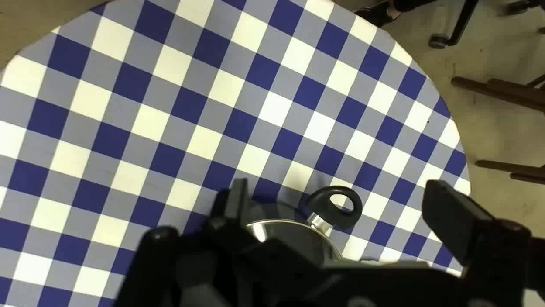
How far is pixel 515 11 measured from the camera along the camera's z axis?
4.564 ft

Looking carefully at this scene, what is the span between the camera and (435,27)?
132.3cm

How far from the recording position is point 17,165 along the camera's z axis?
43.4 centimetres

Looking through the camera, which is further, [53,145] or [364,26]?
[364,26]

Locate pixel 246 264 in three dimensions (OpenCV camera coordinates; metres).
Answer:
(-0.008, 0.032, 0.093)

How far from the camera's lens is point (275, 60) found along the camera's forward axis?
47.7cm

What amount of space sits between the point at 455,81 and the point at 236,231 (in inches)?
61.03

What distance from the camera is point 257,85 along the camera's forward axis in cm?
47.9

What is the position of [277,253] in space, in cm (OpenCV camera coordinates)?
(0.1, 2.9, 9.3)

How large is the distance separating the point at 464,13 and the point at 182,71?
1227mm

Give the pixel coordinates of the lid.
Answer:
[290,237]

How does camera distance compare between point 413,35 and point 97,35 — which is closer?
point 97,35

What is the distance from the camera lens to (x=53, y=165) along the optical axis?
0.443m

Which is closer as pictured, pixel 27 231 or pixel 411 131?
pixel 27 231

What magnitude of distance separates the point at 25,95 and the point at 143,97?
0.474ft

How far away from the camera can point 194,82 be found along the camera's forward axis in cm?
45.8

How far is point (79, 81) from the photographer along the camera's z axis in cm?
42.8

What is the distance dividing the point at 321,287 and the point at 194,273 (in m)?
0.051
